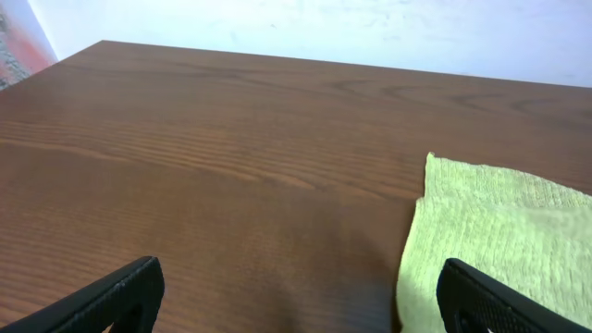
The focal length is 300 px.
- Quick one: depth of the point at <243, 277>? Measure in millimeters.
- approx. 247 mm
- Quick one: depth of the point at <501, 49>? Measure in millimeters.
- approx. 518 mm
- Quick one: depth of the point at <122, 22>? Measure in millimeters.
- approx. 598 mm
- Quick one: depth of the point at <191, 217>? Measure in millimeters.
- approx. 289 mm
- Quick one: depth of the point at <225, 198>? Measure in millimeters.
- approx. 309 mm
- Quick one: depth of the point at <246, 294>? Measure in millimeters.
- approx. 236 mm
